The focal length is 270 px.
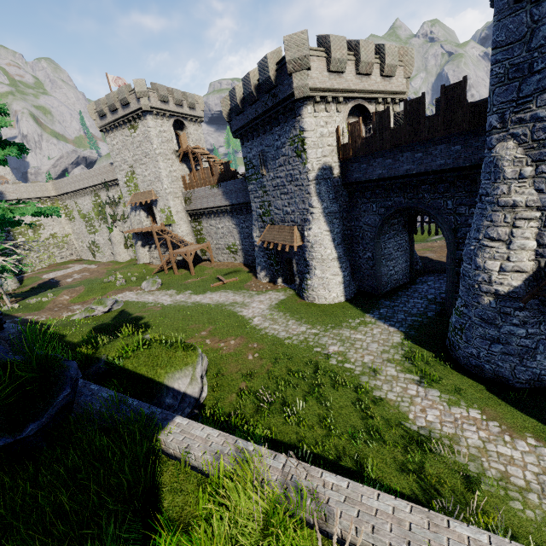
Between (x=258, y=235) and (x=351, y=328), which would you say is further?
(x=258, y=235)

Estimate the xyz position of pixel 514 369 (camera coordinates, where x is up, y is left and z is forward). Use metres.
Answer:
(-3.81, -9.48, 10.73)

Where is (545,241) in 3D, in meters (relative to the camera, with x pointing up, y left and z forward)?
(1.11, -9.45, 9.46)

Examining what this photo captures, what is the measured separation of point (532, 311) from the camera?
1019 cm

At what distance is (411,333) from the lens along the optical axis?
49.9ft

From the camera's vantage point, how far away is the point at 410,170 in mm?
15531

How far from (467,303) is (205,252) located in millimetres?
34297

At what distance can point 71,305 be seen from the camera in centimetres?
2998

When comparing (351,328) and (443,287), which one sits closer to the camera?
(351,328)

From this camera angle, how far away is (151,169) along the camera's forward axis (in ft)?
120

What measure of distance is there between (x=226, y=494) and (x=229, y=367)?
11.7 metres

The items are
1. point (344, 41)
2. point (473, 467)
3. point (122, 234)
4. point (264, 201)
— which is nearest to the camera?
point (473, 467)

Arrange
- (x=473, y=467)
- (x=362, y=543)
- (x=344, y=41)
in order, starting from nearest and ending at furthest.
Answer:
(x=362, y=543) < (x=473, y=467) < (x=344, y=41)

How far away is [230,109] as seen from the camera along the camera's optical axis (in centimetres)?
2405

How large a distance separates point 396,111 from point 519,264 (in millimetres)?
16870

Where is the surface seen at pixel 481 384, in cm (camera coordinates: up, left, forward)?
(-453, -848, 1110)

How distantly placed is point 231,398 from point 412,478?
752 centimetres

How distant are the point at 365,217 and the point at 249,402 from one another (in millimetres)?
14597

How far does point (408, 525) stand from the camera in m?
3.14

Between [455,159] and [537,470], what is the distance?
1274 cm

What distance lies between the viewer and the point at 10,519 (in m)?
3.51

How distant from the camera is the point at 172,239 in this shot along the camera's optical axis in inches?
1535

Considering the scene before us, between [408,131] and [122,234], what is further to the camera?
[122,234]
